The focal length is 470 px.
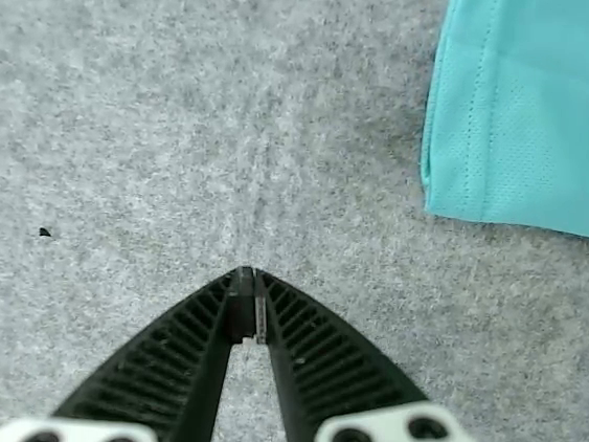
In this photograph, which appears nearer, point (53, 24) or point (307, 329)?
point (307, 329)

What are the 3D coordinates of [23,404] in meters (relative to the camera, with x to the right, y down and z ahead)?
(-0.122, 0.083, 0.213)

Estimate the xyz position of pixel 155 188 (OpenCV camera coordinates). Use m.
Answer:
(-0.053, -0.012, 0.177)

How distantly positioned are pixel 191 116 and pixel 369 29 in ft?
0.223

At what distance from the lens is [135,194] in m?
0.178

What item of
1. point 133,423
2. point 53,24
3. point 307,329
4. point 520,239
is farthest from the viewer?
point 520,239

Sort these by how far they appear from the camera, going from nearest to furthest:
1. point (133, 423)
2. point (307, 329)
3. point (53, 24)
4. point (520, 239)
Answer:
point (133, 423)
point (307, 329)
point (53, 24)
point (520, 239)

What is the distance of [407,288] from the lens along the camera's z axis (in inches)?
7.62

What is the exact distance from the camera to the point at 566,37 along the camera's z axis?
0.526 ft

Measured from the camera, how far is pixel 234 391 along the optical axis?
210mm

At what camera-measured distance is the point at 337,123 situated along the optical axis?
0.555ft

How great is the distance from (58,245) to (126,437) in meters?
0.134

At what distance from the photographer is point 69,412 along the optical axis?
0.258 feet

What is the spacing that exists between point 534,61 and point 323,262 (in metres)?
0.101

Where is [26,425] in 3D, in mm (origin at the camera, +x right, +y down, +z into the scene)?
(-42, 32, 73)

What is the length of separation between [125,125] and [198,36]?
0.135 ft

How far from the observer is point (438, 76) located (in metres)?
0.160

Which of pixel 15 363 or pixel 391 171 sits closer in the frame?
pixel 391 171

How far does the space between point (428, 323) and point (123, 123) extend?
14.3 centimetres

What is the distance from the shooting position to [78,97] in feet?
0.539

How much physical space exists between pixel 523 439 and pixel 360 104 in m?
0.168

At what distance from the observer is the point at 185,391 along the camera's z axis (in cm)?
8.6

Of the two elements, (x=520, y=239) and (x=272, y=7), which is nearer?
(x=272, y=7)
